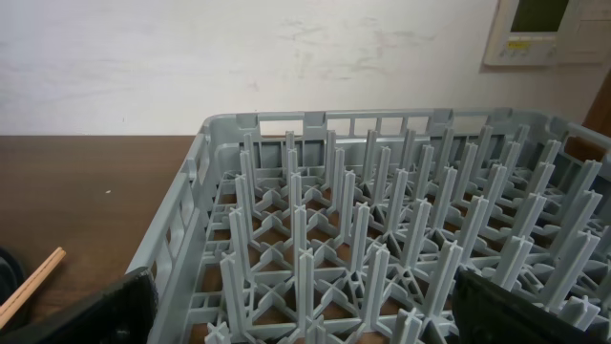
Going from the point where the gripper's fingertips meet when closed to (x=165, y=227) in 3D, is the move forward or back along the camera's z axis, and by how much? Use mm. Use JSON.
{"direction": "forward", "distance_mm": 134}

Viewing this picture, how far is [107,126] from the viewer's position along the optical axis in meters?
0.617

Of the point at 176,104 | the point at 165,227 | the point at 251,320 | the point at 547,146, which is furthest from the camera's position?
the point at 176,104

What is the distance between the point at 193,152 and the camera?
32.9 centimetres

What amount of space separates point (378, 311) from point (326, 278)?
0.208 ft

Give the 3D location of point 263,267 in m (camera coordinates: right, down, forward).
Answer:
(-0.038, 0.094, 0.304)

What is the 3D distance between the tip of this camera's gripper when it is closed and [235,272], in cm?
13.2

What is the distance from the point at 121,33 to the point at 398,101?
0.514 m

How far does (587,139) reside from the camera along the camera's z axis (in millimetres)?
383

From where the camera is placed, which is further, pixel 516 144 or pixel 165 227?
pixel 516 144

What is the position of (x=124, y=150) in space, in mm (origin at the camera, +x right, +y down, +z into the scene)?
(-327, -38, 565)

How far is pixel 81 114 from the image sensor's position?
0.604 meters

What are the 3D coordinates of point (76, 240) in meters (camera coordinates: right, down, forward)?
(-0.263, 0.081, 0.357)

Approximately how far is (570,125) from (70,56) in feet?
2.629

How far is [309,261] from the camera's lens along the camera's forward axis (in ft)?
0.709

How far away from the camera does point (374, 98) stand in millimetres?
595

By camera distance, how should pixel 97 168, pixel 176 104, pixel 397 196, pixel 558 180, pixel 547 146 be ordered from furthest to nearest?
pixel 176 104, pixel 97 168, pixel 558 180, pixel 547 146, pixel 397 196

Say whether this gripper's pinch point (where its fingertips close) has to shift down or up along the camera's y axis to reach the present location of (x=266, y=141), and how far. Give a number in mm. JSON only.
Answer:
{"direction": "up", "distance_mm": 77}

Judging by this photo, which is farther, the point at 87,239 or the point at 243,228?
the point at 87,239

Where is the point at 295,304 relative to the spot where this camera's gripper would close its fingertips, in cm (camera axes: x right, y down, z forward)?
(-0.6, 8.0, 17.1)

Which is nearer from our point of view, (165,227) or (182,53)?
(165,227)

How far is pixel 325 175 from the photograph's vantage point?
0.448m

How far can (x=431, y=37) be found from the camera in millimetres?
541

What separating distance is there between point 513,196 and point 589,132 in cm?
11.5

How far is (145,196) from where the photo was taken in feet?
1.437

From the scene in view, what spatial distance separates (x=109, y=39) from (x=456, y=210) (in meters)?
0.617

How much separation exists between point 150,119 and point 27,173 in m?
0.212
